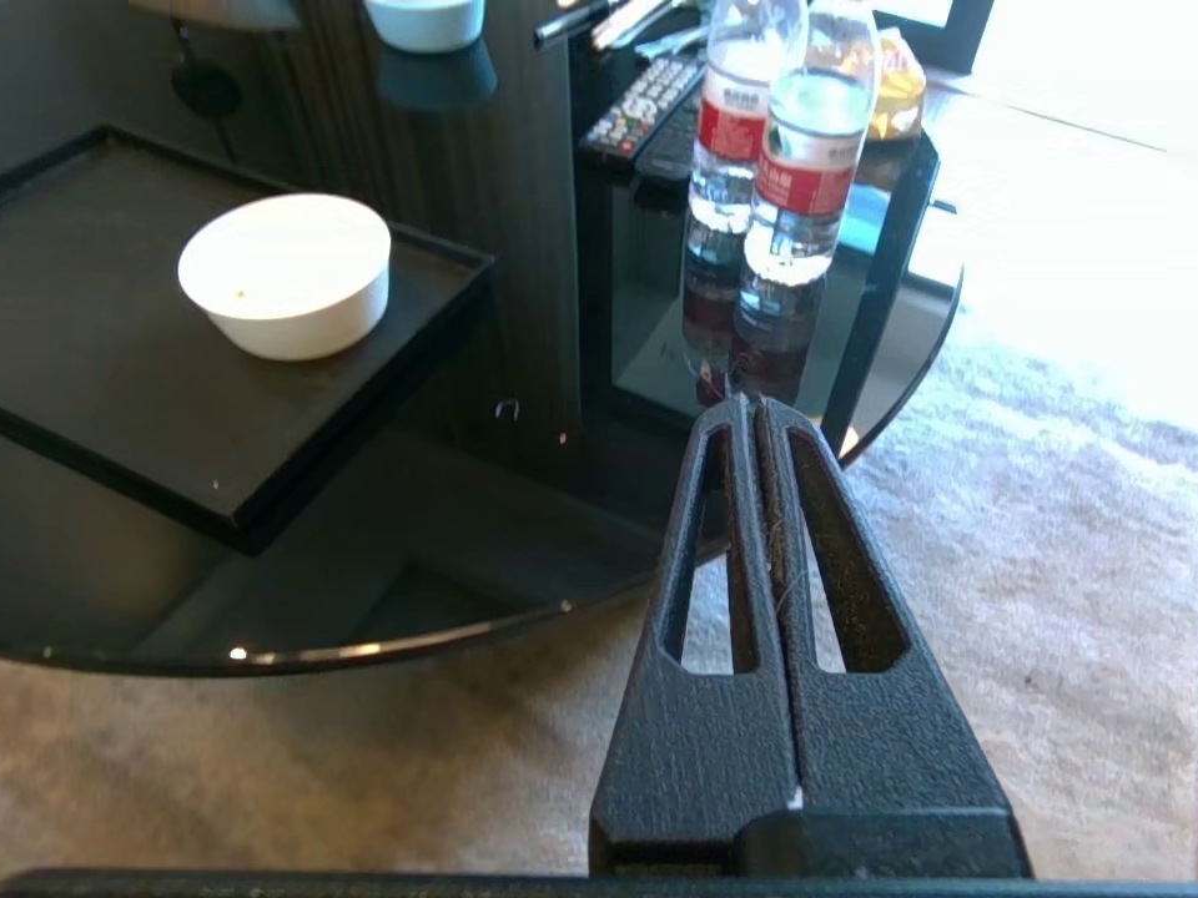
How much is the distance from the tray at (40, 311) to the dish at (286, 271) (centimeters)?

15.2 cm.

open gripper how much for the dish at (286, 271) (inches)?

4.7 in.

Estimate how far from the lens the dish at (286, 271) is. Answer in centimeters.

50.1 cm.

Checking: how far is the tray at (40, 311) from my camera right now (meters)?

0.495 m.

